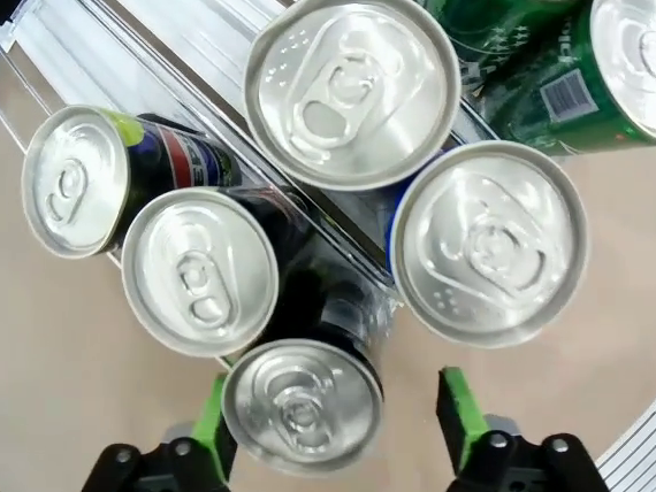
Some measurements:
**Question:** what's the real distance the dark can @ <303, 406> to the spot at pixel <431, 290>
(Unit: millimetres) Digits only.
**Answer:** 58

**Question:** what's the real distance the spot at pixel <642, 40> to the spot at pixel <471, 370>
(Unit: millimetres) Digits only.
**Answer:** 216

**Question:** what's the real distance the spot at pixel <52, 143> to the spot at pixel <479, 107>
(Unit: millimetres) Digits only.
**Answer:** 198

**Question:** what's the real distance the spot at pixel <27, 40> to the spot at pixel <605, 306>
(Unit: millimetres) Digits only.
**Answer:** 469

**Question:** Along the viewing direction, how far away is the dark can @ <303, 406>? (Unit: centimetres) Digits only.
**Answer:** 12.4

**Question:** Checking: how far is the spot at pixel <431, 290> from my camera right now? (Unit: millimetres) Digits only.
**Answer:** 99

